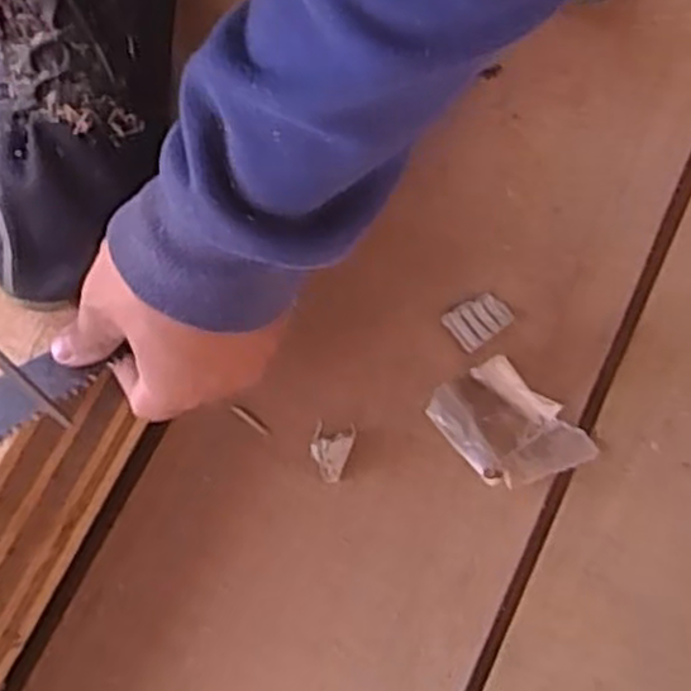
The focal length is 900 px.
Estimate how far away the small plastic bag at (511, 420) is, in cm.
43.4
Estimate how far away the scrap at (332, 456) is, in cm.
44.1
